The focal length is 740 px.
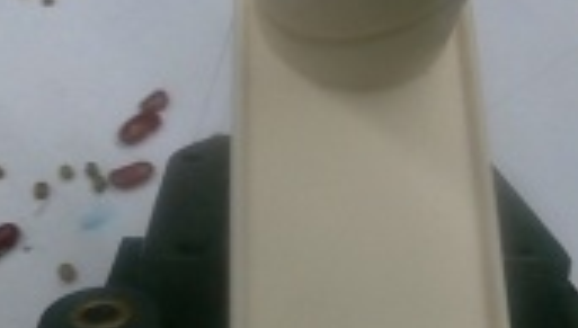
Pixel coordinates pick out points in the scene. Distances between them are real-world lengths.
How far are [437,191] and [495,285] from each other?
0.012m

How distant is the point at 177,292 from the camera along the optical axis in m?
0.081

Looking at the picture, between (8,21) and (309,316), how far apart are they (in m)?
0.235

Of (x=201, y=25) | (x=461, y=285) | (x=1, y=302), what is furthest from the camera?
(x=201, y=25)

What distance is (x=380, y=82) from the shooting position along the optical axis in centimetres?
9.0

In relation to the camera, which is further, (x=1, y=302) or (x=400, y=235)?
(x=1, y=302)

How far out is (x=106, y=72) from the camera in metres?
0.268

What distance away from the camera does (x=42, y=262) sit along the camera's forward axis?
21.7 centimetres

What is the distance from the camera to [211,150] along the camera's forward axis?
0.106m

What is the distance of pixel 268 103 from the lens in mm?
90

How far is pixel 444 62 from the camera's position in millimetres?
93

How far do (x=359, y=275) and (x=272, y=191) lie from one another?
14 millimetres

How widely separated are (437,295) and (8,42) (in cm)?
23.2

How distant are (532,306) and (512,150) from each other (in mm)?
215

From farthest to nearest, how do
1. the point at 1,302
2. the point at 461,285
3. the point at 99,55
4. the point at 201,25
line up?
the point at 201,25
the point at 99,55
the point at 1,302
the point at 461,285

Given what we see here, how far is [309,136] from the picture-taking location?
88 millimetres

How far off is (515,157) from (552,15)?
96mm

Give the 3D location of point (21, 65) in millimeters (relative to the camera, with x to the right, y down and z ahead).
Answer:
(-96, -35, 261)

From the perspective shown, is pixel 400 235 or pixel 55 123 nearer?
pixel 400 235

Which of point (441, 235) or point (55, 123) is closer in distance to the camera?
point (441, 235)

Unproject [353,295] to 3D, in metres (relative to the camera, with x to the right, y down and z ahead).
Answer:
(0.007, 0.014, 0.078)

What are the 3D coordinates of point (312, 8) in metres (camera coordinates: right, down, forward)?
(0.003, -0.018, 0.087)

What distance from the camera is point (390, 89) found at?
0.091m
